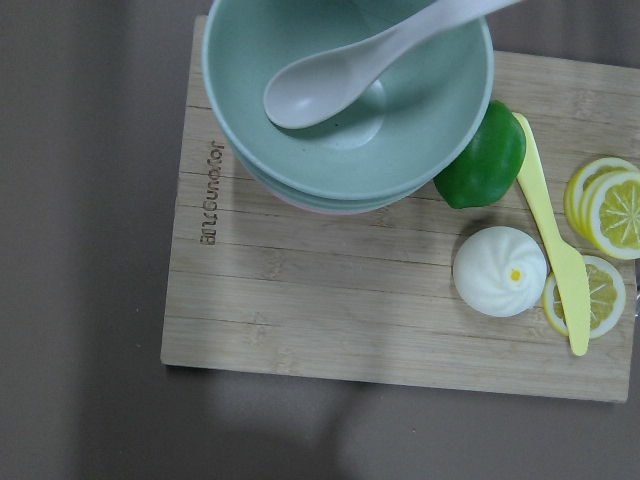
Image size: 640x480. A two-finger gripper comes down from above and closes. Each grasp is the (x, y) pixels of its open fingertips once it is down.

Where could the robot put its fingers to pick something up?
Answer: [[480, 327], [502, 211]]

